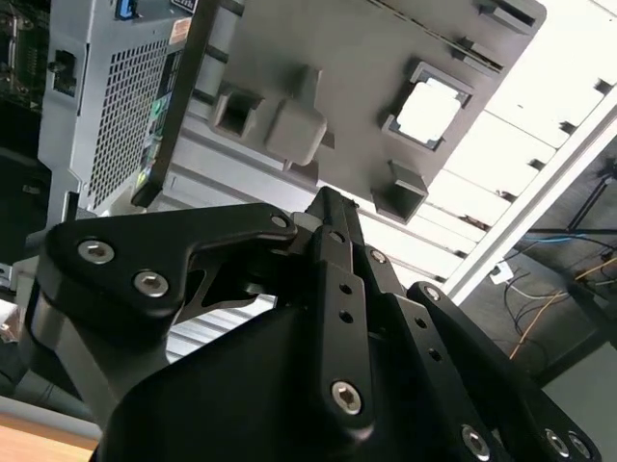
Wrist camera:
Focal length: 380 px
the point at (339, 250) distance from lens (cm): 11.5
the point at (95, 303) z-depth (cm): 6.6
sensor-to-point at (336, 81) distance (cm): 32.6
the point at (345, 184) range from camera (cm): 37.7
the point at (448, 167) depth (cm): 37.0
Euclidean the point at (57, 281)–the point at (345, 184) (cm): 32.6
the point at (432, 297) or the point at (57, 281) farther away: point at (432, 297)
